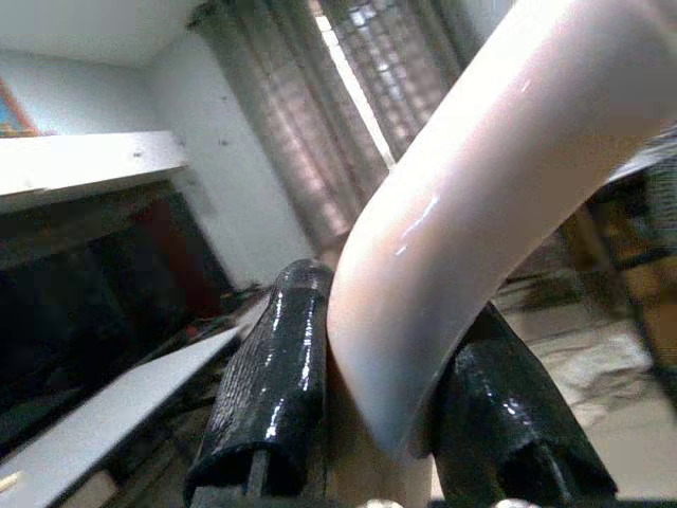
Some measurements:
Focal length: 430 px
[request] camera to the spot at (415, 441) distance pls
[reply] I'd estimate 6.4 cm.
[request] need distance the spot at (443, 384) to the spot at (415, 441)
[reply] It comes to 1.0 cm.
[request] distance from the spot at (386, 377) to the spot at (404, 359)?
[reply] ~0.4 cm
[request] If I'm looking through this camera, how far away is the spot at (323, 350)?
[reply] Approximately 6.4 cm.
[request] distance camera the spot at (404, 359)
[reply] Estimated at 6.1 cm.
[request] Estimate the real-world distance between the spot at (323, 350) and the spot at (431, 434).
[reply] Somewhere around 2.1 cm.
